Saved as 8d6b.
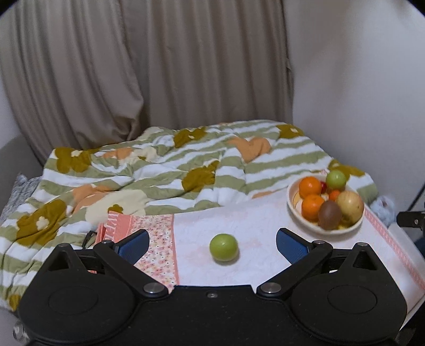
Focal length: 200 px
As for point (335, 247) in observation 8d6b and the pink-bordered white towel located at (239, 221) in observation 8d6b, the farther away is the pink-bordered white towel located at (239, 221) in observation 8d6b.
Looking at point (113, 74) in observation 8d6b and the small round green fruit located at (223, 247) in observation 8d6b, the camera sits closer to the small round green fruit located at (223, 247) in observation 8d6b.
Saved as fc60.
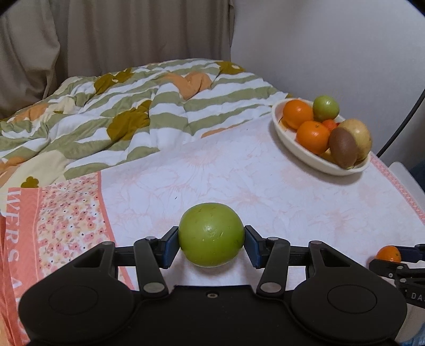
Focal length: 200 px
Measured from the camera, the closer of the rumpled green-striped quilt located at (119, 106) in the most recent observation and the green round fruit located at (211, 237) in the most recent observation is the green round fruit.
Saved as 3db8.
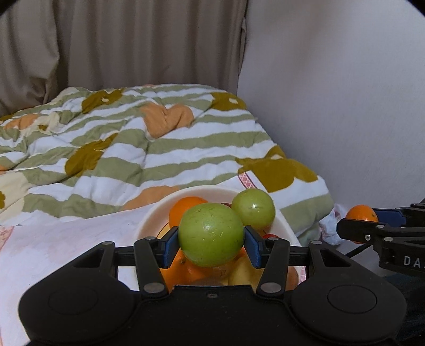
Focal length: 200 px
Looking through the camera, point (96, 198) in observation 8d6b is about 783 mm away.
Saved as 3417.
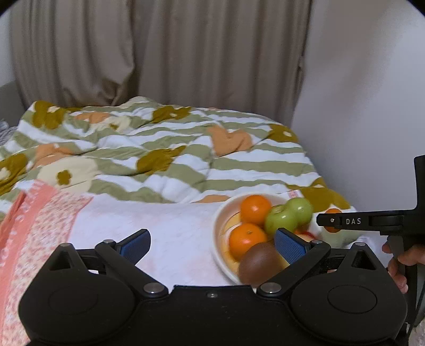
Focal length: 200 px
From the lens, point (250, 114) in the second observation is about 620 mm away.
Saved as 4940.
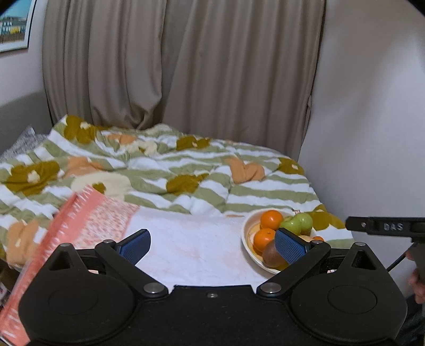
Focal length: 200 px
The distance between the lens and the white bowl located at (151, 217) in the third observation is 233 mm.
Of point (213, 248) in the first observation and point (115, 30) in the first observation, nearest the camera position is point (213, 248) in the first observation.
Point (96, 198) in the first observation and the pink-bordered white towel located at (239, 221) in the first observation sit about 677 mm from each other.
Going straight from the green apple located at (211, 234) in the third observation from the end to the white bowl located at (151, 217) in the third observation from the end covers 128 mm.
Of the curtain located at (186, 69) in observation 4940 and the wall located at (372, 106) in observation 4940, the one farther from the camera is the curtain.
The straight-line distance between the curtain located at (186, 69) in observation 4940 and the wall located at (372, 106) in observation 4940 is 1183 mm.
